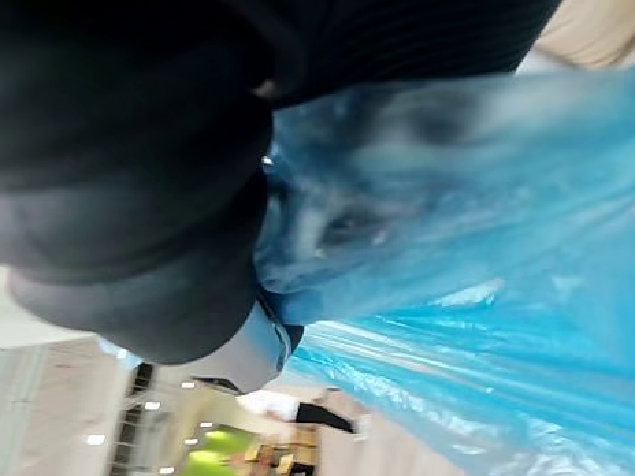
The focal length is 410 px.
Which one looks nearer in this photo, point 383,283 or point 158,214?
point 158,214

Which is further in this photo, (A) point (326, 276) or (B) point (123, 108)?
(A) point (326, 276)

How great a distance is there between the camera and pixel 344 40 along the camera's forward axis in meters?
0.088

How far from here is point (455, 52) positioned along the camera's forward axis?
9.6 centimetres

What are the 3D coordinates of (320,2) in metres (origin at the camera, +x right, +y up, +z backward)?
(0.001, 0.042, -0.077)

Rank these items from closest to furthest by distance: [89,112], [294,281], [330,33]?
[89,112]
[330,33]
[294,281]

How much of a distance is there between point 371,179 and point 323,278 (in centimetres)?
3.8

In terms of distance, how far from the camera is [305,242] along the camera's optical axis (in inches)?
4.97

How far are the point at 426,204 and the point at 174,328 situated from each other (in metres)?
0.079

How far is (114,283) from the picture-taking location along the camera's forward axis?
0.084 metres

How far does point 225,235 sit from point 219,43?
0.127 ft

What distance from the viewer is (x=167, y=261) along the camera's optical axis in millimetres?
85

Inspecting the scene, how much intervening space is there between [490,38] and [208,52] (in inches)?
2.58

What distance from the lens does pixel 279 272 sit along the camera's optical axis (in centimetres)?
13.2

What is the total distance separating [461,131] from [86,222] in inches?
3.64

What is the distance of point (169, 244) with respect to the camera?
8.1 centimetres

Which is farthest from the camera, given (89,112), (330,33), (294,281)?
(294,281)

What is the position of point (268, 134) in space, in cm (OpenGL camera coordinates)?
(-1.0, 2.1, -8.4)

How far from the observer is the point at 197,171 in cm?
7.2

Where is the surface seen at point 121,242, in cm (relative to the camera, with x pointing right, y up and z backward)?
(-3.5, -0.1, -7.5)

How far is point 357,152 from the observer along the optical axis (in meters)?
0.110

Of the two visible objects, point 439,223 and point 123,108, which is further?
point 439,223
